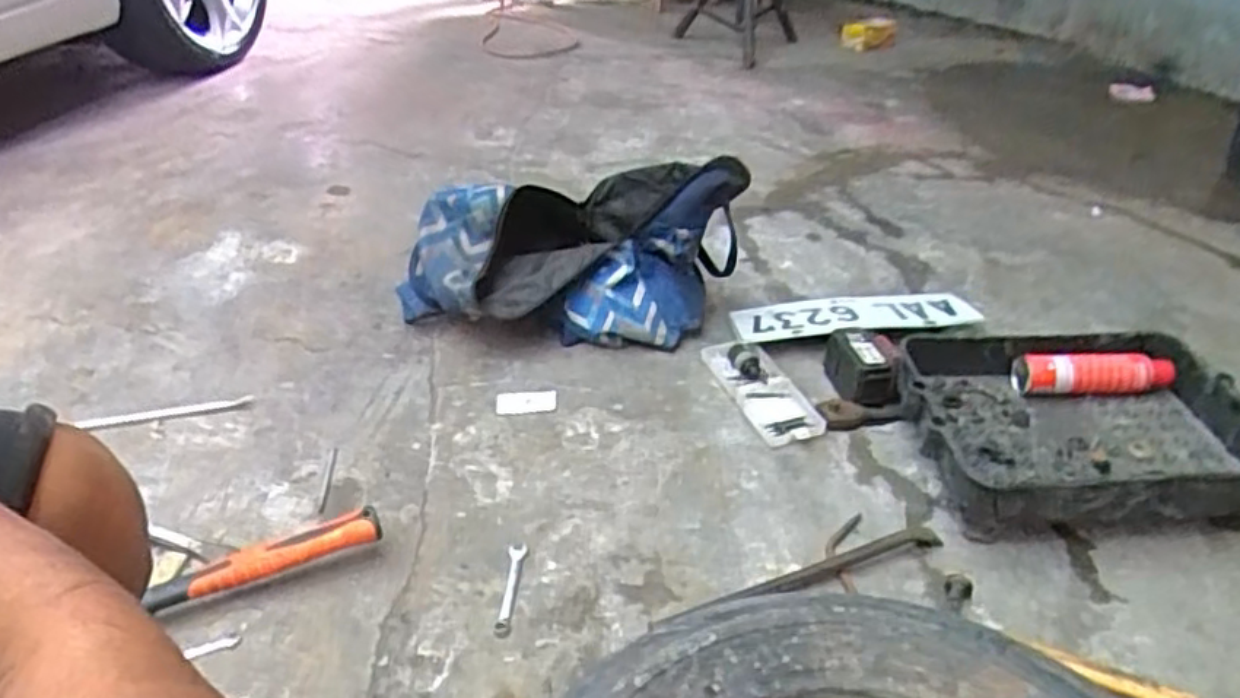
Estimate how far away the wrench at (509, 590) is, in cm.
94.4
